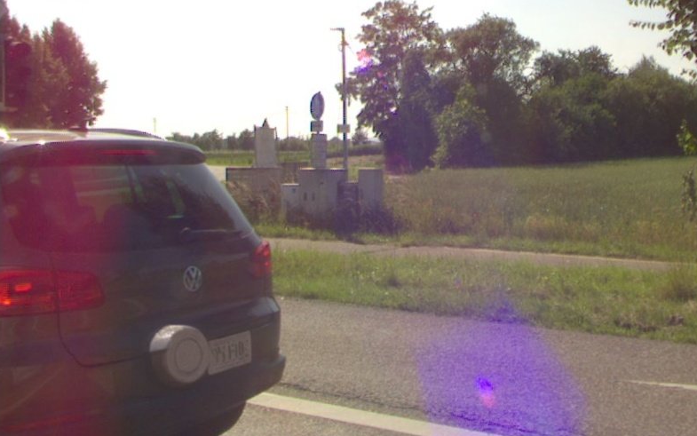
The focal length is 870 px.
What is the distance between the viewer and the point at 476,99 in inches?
1829

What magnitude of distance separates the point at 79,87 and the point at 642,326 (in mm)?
75412

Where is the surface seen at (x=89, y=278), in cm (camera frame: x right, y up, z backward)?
(-100, -22, -349)

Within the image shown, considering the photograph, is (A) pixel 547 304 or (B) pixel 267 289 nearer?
(B) pixel 267 289

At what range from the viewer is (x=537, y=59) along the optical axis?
164 ft

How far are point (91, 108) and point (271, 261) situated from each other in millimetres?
78057

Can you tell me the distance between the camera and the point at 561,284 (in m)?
10.2

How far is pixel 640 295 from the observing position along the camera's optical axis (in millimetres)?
9628

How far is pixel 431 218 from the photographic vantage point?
58.6 ft

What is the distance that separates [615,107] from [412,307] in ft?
164

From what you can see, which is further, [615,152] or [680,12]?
[615,152]

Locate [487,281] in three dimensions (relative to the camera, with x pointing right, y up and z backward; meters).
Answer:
(1.79, -0.78, -11.12)

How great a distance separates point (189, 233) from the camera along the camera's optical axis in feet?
12.6

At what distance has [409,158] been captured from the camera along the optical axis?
229ft

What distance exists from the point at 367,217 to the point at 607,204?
578 cm

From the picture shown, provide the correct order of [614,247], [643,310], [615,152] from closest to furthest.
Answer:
1. [643,310]
2. [614,247]
3. [615,152]

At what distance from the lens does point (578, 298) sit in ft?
32.4

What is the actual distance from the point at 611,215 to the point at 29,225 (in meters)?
15.1

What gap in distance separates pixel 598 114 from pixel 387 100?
22.5 meters

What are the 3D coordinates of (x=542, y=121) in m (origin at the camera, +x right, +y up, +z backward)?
(10.99, 5.27, -48.38)

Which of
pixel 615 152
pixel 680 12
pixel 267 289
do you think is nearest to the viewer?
pixel 267 289

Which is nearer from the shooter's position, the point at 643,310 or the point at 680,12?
the point at 643,310

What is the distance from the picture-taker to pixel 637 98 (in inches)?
2271
